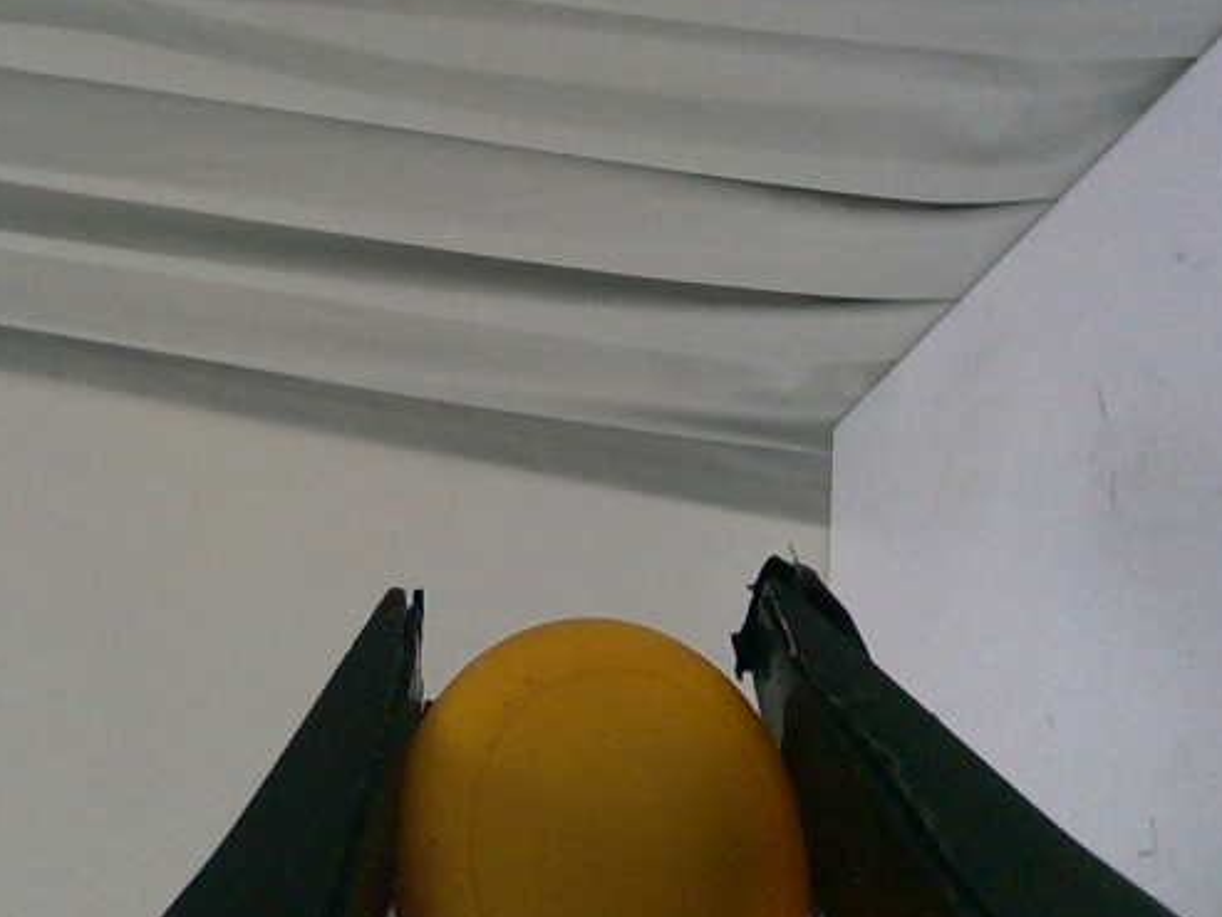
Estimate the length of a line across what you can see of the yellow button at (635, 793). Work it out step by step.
True size ≈ 3.3 cm
Endpoints: (402, 793), (791, 793)
Apparent size = 791 − 402 = 389 px
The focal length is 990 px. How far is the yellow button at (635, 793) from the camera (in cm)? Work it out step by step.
Distance = focal length × true size ÷ apparent size = 990 × 3.3 ÷ 389 = 8.4 cm
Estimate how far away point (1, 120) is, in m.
0.58
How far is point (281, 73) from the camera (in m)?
0.51
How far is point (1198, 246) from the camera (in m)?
0.45
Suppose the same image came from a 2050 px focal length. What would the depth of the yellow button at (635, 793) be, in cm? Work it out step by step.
Distance = focal length × true size ÷ apparent size = 2050 × 3.3 ÷ 389 = 17.4 cm
